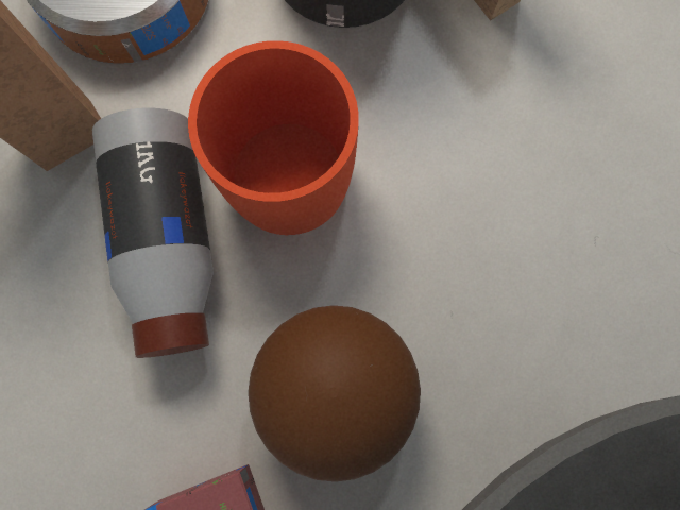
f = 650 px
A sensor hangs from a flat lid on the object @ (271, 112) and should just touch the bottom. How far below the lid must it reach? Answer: 6.6 cm
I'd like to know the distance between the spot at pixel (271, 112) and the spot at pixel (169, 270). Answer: 8.8 cm
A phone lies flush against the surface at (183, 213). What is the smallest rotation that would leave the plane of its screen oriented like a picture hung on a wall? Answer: 43 degrees
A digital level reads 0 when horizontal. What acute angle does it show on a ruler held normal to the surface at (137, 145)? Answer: 84 degrees
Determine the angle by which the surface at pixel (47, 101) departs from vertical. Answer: 0 degrees
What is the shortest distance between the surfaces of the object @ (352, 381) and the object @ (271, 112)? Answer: 3.6 cm
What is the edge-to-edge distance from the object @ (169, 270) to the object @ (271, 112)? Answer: 0.8 cm
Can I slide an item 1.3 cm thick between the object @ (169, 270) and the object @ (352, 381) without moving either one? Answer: yes
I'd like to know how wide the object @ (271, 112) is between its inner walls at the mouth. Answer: 5.6 cm
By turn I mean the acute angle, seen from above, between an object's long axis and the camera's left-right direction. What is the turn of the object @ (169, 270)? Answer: 79 degrees
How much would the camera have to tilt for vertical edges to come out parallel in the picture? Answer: 79 degrees
